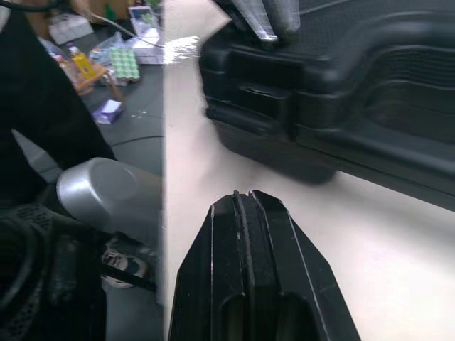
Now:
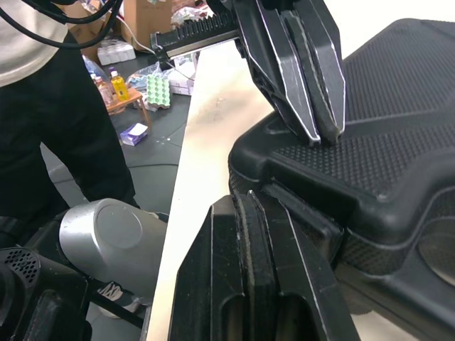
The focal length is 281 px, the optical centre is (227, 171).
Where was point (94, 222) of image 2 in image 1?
[90, 179]
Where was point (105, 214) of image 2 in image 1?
[99, 171]
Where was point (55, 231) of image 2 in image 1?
[52, 195]
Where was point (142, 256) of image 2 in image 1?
[142, 206]
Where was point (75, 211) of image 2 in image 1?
[68, 173]
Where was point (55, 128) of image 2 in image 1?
[26, 109]
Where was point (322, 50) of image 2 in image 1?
out of view
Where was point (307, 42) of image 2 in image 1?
out of view
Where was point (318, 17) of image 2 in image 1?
out of view
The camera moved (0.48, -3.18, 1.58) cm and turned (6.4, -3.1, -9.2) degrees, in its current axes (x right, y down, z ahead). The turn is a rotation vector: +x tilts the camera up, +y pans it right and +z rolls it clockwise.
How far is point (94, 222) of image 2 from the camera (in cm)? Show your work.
Match in image 1: (90, 179)
Lens distortion: small
With the camera's turn undone = (90, 179) rotated by (-6.4, 3.1, 9.2) degrees = (106, 189)
Disparity in y = 189 - 222 = -33 px
Pixels from centre = 189 - 171 = 18 px
Depth = (focal length · move down - pixels from centre · move ahead) / disparity = (281 · (-3.18) - 18 · 1.58) / (-33) = (-893.58 - 28.44) / (-33) = -922.02 / (-33) = 27.9 cm
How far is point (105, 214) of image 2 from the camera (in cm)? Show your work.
Match in image 1: (99, 171)
Lens distortion: small
With the camera's turn undone = (99, 171) rotated by (-6.4, 3.1, 9.2) degrees = (116, 183)
Disparity in y = 183 - 214 = -31 px
Pixels from centre = 183 - 171 = 12 px
Depth = (focal length · move down - pixels from centre · move ahead) / disparity = (281 · (-3.18) - 12 · 1.58) / (-31) = (-893.58 - 18.96) / (-31) = -912.54 / (-31) = 29.4 cm
